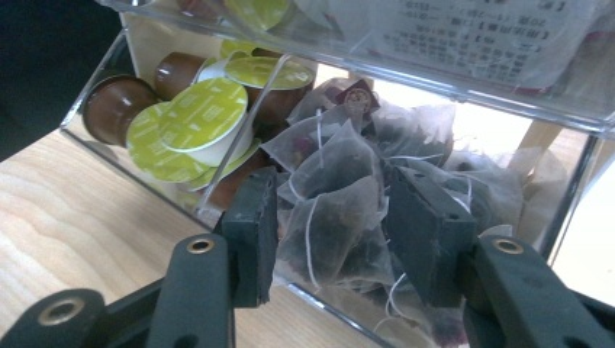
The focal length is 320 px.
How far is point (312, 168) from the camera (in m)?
0.157
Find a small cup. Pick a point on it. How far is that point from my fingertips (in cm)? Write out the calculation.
Where the fingertips would meet: pixel (331, 192), depth ~ 11.2 cm
Small cup: pixel (122, 94), depth ~ 20.5 cm
Ahead = object depth - fingertip depth = 20.5 - 11.2 = 9.3 cm
Right of the fingertips ~ -13.0 cm
Down from the fingertips ~ -5.8 cm
Distance = sqrt(ahead**2 + right**2 + down**2) = sqrt(9.3**2 + (-13.0)**2 + (-5.8)**2) = 17.0 cm
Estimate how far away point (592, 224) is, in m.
0.208
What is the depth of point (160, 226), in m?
0.238
